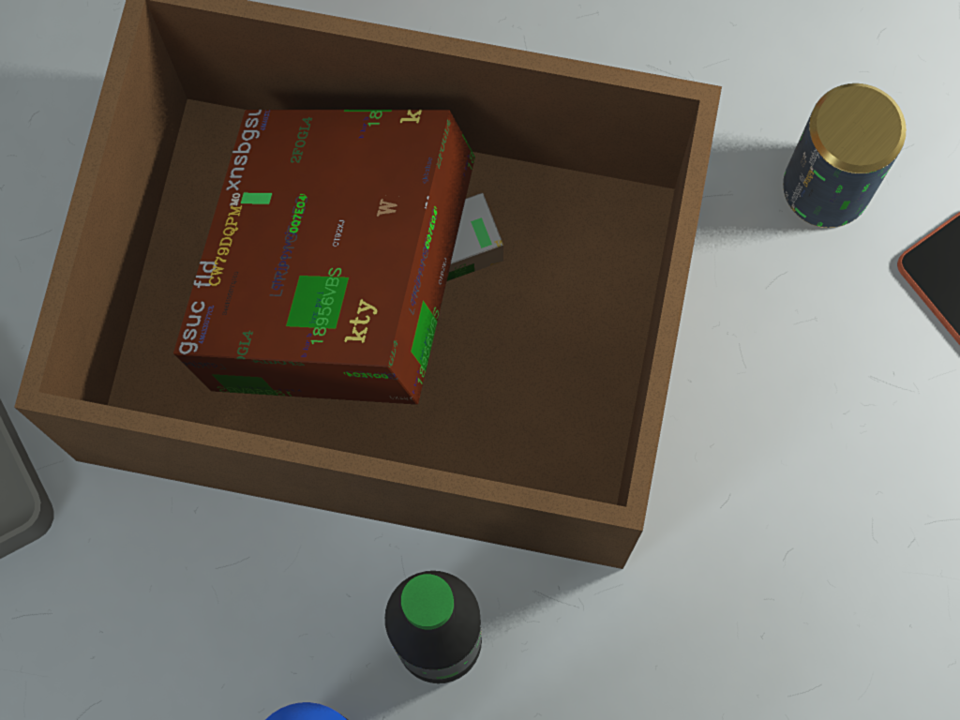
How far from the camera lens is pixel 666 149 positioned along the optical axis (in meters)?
1.242

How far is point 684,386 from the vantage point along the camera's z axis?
1.276 metres

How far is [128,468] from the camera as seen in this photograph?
1.248 metres

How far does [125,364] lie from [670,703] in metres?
0.461

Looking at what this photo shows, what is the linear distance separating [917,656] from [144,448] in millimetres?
551

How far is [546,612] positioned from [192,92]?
0.468 m

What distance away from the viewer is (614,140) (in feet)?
4.081

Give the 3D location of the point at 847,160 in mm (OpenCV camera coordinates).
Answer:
(249, -135, 1190)

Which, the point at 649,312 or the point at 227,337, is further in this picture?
the point at 649,312

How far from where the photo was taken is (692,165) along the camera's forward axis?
1139 millimetres

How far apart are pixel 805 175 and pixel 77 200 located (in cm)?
50.3

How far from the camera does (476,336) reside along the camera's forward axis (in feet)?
4.212

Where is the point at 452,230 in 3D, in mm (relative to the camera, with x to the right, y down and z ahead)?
(-19, -90, 1219)

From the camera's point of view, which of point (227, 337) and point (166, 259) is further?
point (166, 259)

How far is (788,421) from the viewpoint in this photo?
126.9 cm

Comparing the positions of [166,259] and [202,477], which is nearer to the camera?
[202,477]

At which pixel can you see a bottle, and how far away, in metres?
(434, 626), 1.011 metres

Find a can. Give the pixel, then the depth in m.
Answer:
(844, 155), 1.191 m

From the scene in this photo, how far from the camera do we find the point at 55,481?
1.262 metres
